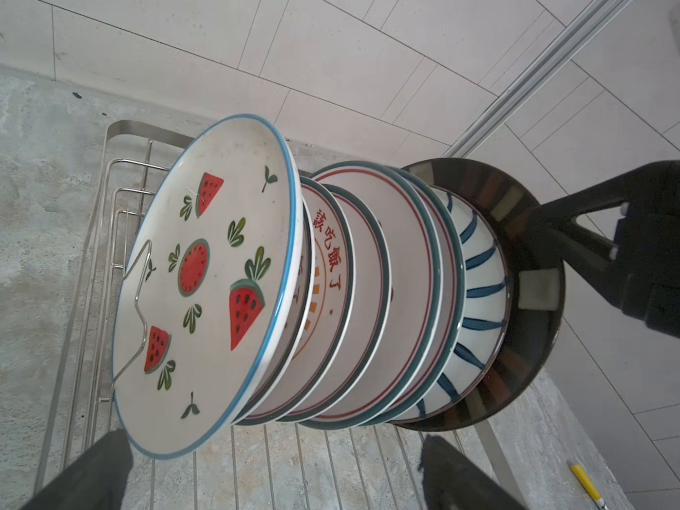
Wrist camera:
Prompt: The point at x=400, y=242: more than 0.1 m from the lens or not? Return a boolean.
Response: true

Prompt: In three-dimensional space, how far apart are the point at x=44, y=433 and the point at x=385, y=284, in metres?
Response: Estimated: 0.247 m.

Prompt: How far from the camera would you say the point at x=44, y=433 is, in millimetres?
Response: Estimated at 187 mm.

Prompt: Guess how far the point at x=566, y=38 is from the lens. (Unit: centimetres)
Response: The camera is 66.8 cm from the point at x=566, y=38.

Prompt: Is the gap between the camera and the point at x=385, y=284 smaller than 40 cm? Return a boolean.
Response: true

